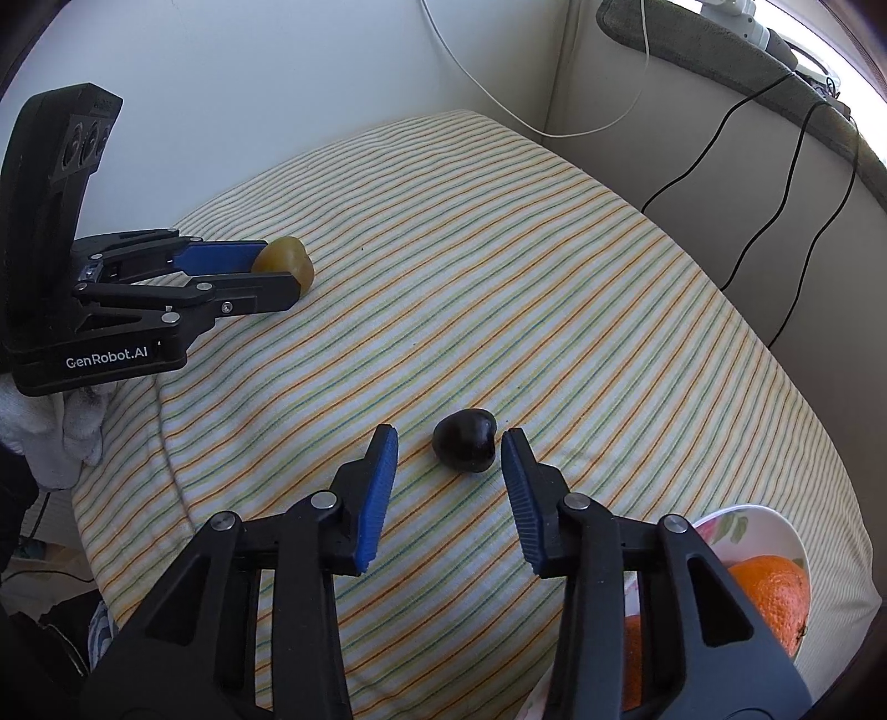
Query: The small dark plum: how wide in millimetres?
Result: 24
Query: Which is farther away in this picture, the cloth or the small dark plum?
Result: cloth
